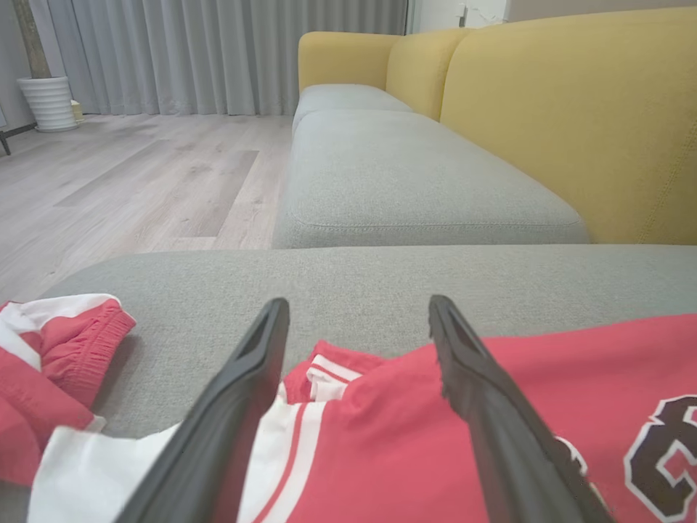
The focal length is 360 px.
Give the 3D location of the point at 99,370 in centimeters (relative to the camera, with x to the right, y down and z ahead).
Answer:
(-15.3, 6.7, 21.5)

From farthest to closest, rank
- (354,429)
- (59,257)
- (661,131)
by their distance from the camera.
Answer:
(59,257) > (661,131) > (354,429)

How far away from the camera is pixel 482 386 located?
0.073 meters

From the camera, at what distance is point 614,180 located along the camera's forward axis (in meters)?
0.621

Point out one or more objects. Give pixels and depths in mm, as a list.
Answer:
- garment (617, 378): 185 mm

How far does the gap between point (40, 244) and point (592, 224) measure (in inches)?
62.55

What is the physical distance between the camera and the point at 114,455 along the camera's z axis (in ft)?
0.579

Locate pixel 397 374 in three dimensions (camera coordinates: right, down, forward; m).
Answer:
(0.026, 0.060, 0.184)

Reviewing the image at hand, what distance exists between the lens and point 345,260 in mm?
397

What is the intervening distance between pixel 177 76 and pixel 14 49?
1.173m

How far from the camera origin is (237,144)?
2.452 meters

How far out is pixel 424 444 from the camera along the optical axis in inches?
6.28

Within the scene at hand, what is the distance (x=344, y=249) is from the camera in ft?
1.427

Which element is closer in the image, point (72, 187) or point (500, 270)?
point (500, 270)

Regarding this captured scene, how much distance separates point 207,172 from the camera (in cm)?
190.6

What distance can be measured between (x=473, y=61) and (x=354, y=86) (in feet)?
4.311

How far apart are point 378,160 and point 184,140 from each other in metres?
2.214

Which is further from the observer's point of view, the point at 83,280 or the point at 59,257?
the point at 59,257
